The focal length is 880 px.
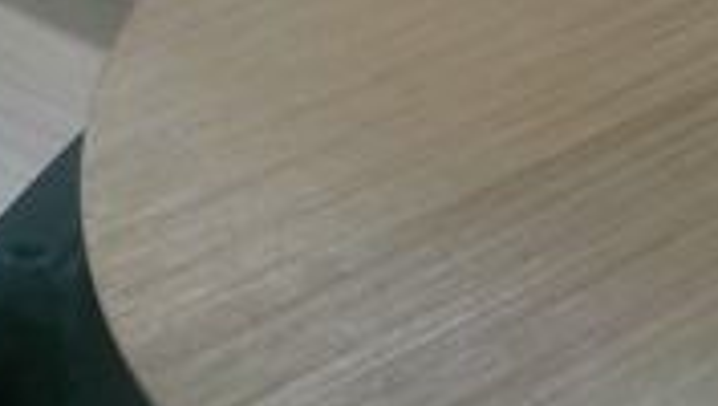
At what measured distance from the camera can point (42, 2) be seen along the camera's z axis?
334mm

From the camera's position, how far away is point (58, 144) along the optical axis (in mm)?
303

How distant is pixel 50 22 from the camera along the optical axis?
1.080 ft

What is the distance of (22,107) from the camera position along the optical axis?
0.310m
